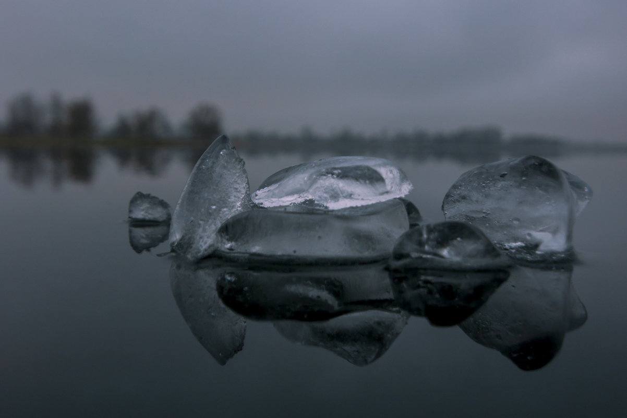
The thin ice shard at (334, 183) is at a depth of 12.6 inches.
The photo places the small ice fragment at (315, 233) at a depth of 11.2 inches.
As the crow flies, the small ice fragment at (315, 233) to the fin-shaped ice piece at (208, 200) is 2.6 inches.
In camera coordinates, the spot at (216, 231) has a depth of 11.5 inches.
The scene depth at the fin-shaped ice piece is 11.9 inches.
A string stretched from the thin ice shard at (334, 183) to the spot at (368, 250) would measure 2.1 inches.
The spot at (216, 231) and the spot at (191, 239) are 0.6 inches apart.
